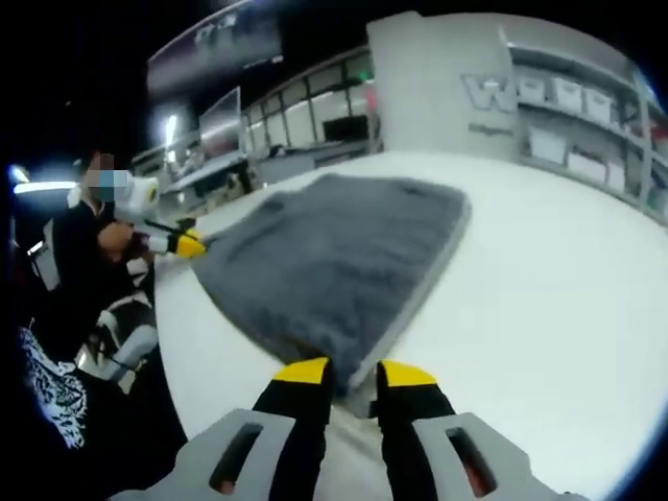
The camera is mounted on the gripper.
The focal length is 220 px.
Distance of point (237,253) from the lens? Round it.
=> It's 0.27 m away.
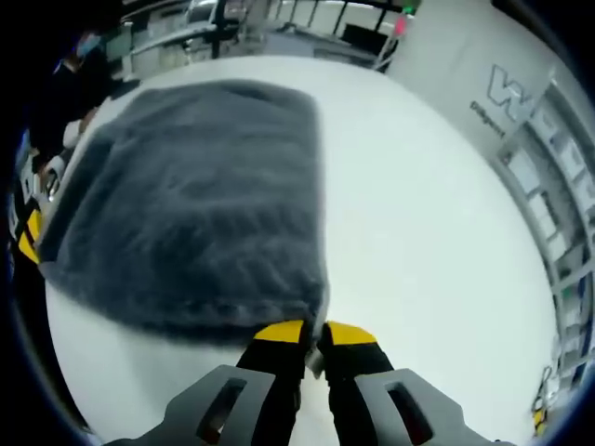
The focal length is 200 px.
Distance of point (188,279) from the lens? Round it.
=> It's 0.11 m away.
